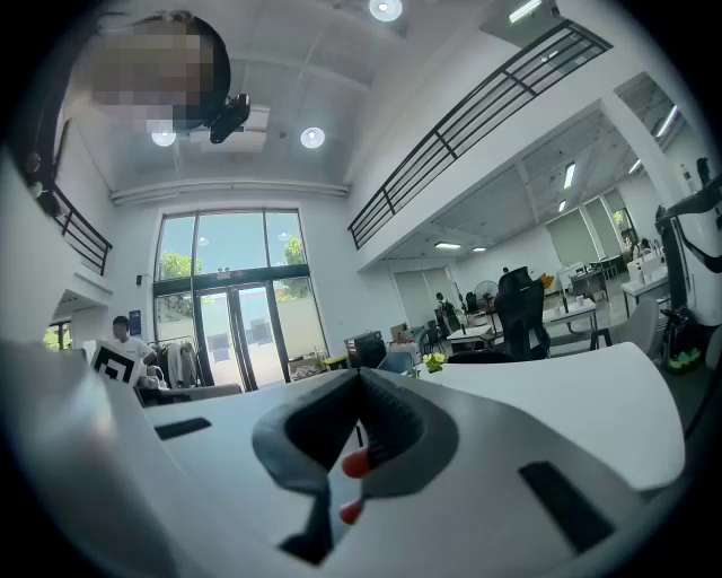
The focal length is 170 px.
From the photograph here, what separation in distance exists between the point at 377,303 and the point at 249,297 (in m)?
2.939

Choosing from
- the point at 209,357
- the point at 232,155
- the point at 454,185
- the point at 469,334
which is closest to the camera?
the point at 454,185

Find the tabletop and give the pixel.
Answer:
[565, 395]

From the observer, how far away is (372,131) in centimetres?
291.3

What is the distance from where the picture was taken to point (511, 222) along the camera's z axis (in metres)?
3.689

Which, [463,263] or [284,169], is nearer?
[284,169]

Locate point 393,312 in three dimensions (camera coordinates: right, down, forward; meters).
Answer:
(0.836, 0.666, 4.452)

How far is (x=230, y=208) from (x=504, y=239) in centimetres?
800.0

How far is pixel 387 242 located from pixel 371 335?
180.0cm

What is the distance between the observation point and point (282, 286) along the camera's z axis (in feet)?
11.555

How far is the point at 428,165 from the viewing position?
7.801 feet

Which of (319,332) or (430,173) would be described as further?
(319,332)

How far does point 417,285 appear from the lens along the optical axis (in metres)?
5.258

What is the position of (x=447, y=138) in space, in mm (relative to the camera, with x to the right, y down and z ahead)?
(1322, -2301, 1967)

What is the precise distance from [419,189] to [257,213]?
3.711 metres

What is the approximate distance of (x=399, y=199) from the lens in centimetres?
294.4

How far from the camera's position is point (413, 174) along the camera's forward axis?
8.704ft

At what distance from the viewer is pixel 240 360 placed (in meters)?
2.704
